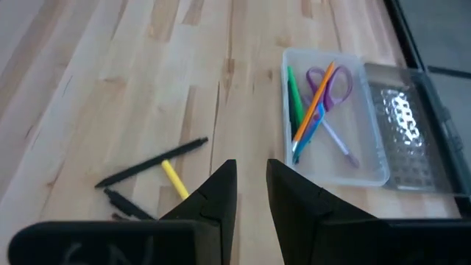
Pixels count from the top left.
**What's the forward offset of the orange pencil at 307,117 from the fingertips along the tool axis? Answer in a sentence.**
I'd say 22.9 cm.

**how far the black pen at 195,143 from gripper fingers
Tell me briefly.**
Around 21.4 cm, I'd say.

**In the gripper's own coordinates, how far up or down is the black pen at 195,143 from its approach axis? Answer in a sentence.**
The up/down offset of the black pen at 195,143 from the tool axis, in the end effector's frame, is 7.0 cm down.

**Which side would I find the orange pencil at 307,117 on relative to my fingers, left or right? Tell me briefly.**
Should be right.

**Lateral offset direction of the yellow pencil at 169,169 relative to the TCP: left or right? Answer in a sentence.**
That's left.

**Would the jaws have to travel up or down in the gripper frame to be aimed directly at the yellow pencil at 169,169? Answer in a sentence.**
In the gripper frame, pointing straight at the yellow pencil at 169,169 requires the gripper to move down.

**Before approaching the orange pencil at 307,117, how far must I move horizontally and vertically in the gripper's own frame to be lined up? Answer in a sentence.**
The alignment correction needed for the orange pencil at 307,117 in the gripper's frame is 9.4 cm right and 4.4 cm down.

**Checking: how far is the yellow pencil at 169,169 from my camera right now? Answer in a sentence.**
The camera is 29.4 cm from the yellow pencil at 169,169.

